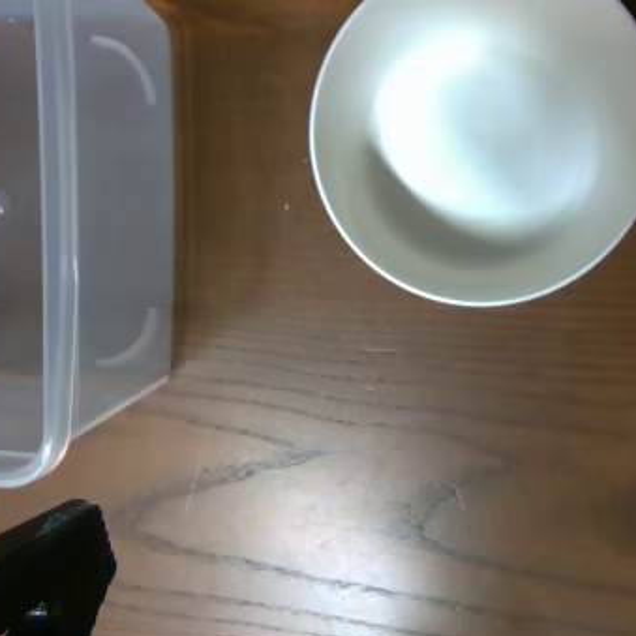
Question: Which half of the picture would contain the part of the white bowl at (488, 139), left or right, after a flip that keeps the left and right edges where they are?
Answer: Right

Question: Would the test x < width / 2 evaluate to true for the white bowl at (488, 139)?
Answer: No

